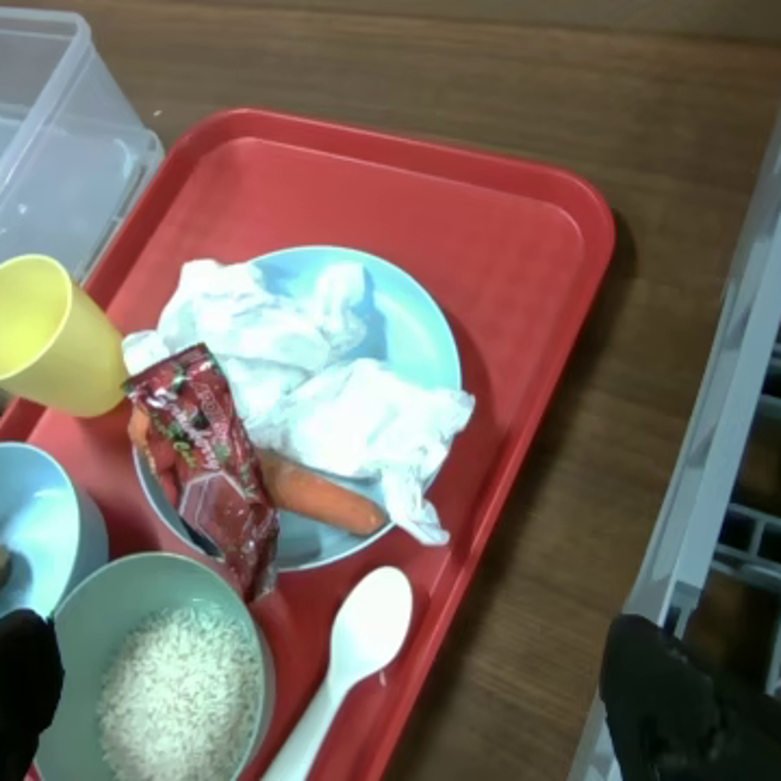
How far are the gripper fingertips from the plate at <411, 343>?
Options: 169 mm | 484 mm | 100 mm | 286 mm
286 mm
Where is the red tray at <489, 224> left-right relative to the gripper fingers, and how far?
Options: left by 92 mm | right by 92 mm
right by 92 mm
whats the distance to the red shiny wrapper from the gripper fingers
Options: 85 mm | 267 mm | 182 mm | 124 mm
267 mm
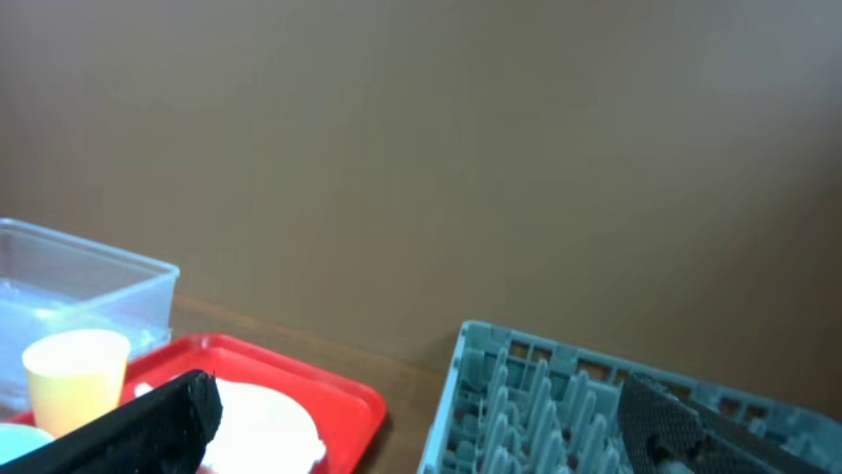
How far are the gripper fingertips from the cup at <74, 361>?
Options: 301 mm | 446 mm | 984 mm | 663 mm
446 mm
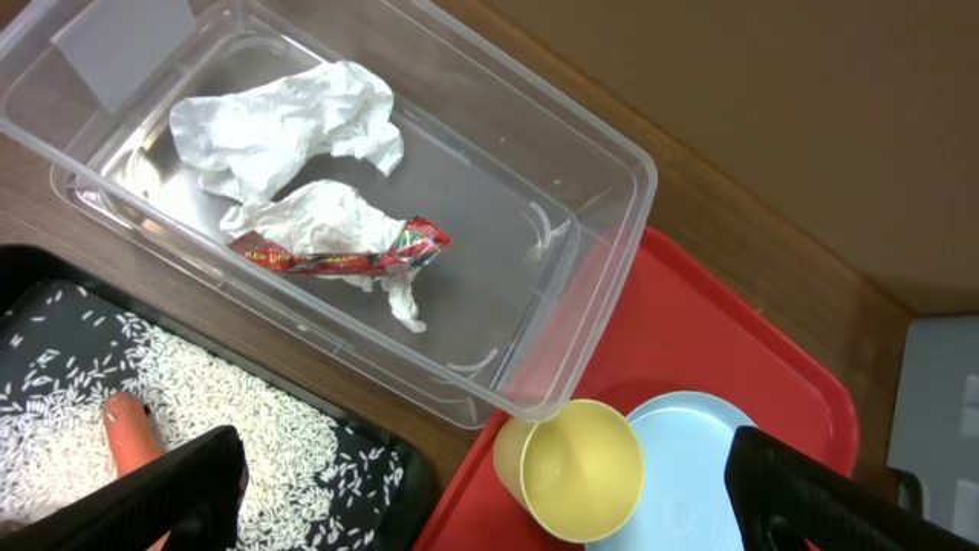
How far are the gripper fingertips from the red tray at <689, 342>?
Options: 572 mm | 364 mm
364 mm
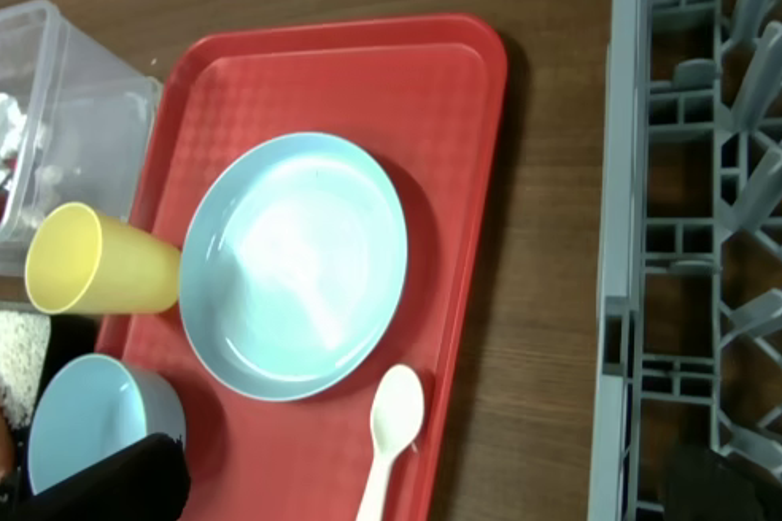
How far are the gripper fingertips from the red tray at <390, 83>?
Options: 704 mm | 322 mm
322 mm
